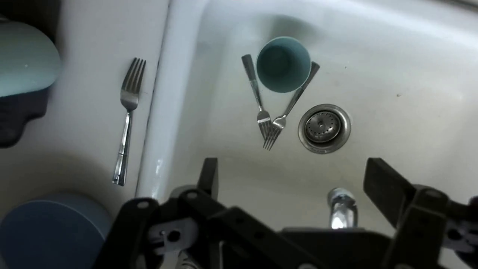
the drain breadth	11.6 centimetres
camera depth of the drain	61.6 centimetres
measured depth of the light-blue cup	53.5 centimetres
